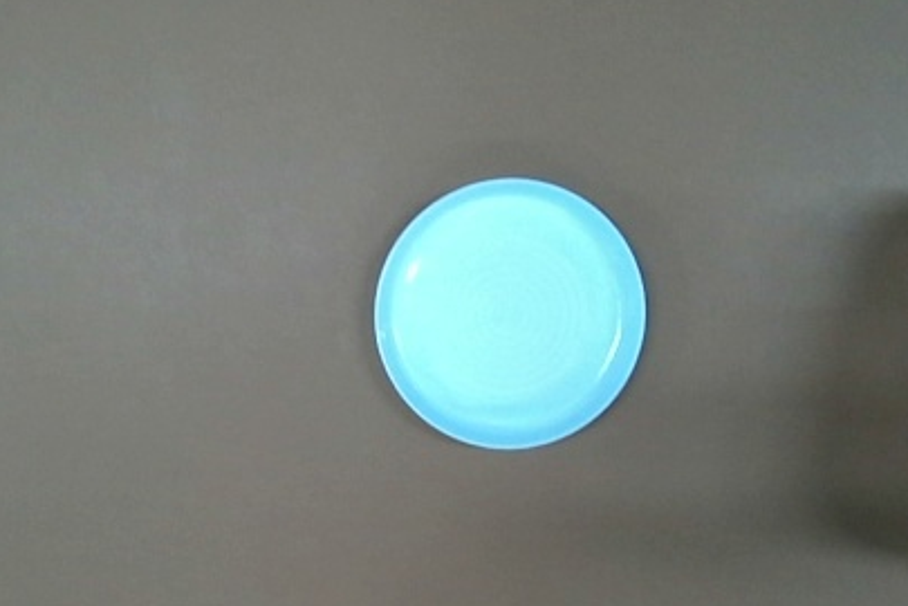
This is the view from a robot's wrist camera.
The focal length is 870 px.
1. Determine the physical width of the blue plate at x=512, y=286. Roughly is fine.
~19 centimetres.
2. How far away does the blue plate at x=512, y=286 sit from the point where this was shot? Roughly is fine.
~61 centimetres.
